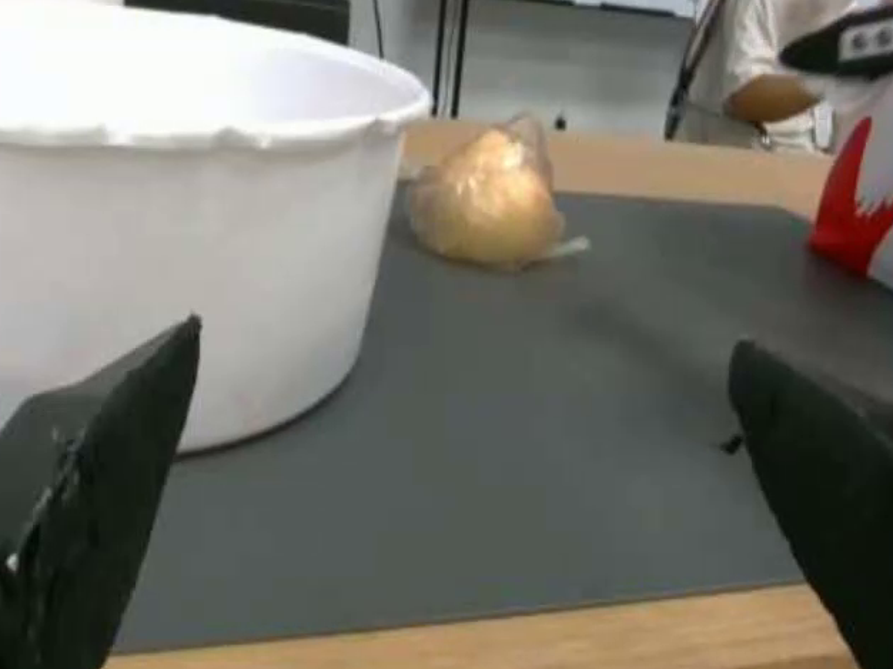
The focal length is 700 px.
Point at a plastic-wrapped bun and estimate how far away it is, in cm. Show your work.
Position in the image: (482, 207)
Edge pixels: (409, 219), (550, 185)
Apparent span = sqrt((550 - 409)^2 + (219 - 185)^2) = 145 px
True span: about 9.0 cm
Distance from the camera = focal length * true span / apparent span = 700 * 9.0 / 145 = 43.4 cm
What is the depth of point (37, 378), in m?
0.244
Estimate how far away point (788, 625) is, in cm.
25.3
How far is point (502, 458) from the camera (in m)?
0.308
